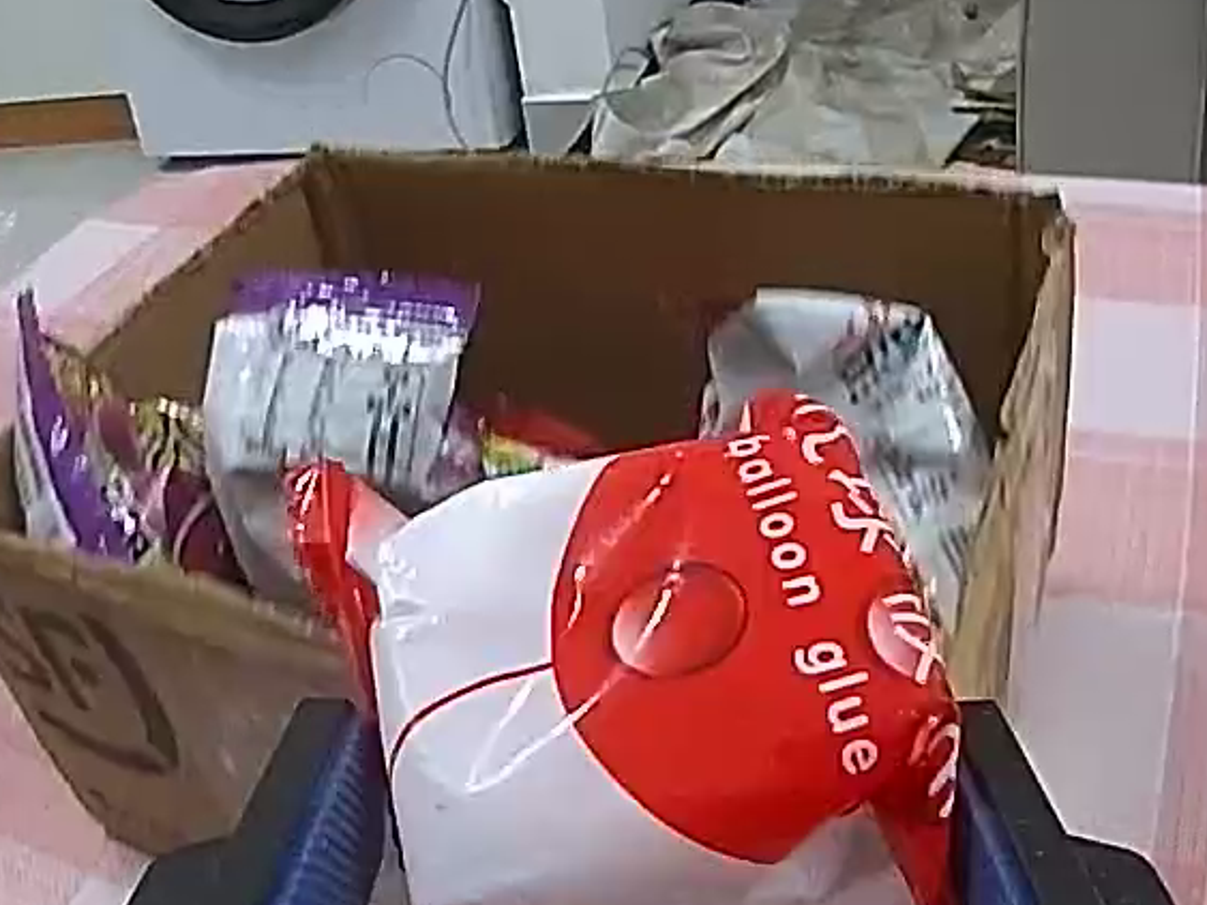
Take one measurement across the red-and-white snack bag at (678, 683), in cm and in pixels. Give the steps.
True size ~ 5.1 cm
Edge pixels: (388, 770), (931, 609)
Size in pixels = sqrt((931 - 388)**2 + (770 - 609)**2) = 566 px
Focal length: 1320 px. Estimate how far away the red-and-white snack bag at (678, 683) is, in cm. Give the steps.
Depth = focal length * true size / size in pixels = 1320 * 5.1 / 566 = 11.9 cm
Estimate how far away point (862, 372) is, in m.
0.254
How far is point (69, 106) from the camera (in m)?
2.364
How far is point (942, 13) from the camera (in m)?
2.252
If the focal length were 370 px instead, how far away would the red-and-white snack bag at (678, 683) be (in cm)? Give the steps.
Depth = focal length * true size / size in pixels = 370 * 5.1 / 566 = 3.3 cm
